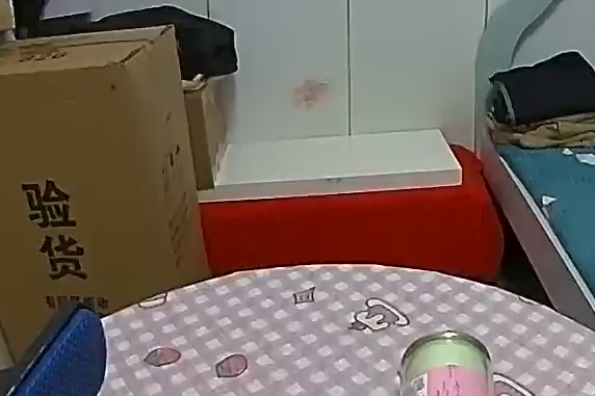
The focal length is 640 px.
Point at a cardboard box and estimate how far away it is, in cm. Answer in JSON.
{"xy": [210, 93], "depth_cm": 167.2}
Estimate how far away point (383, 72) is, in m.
1.880
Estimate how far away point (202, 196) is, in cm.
159.1
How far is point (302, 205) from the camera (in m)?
1.574
